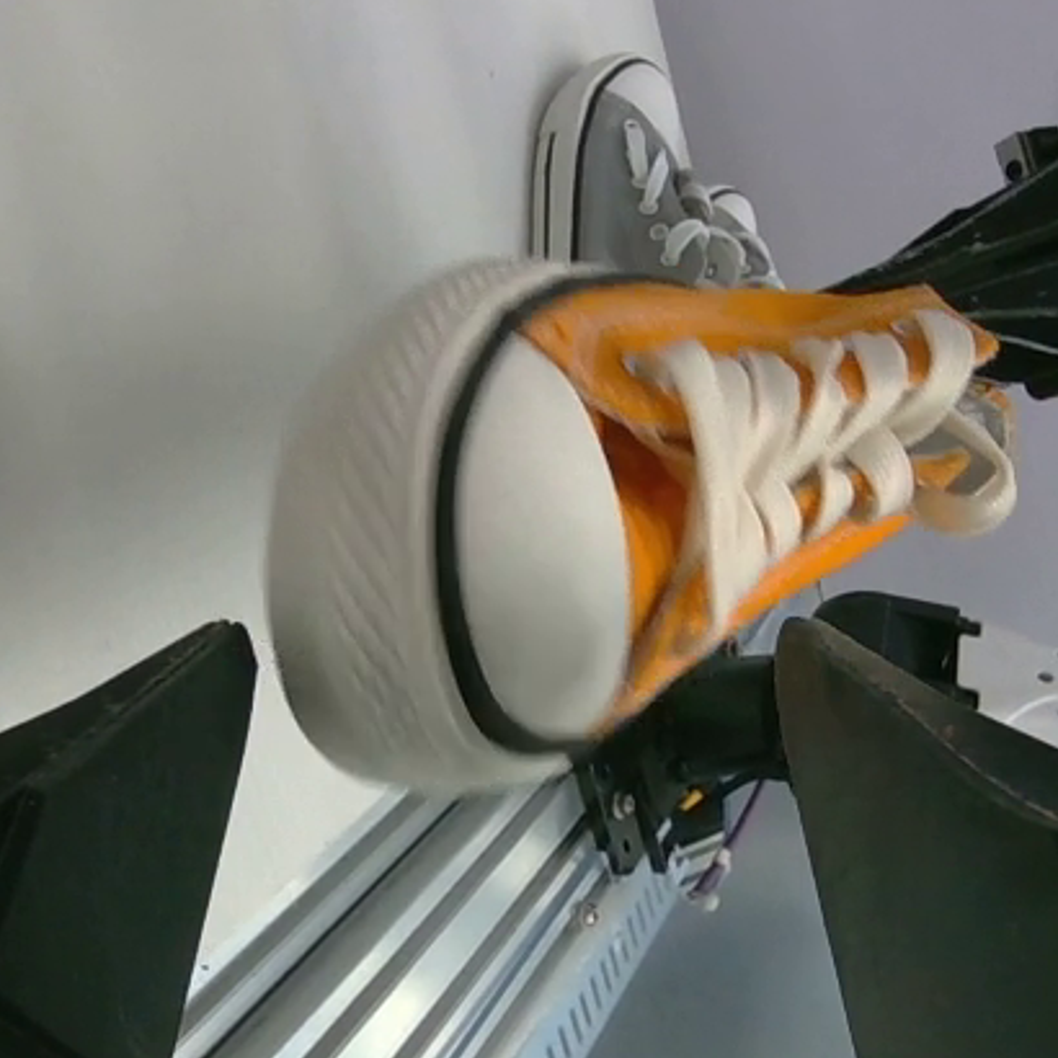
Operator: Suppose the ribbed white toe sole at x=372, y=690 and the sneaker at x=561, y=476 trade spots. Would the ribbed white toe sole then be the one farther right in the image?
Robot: Yes
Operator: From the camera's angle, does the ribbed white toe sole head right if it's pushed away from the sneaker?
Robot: No
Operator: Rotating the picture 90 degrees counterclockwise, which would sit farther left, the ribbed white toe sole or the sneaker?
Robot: The sneaker
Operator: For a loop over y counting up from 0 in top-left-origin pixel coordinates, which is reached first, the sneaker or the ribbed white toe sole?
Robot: The sneaker
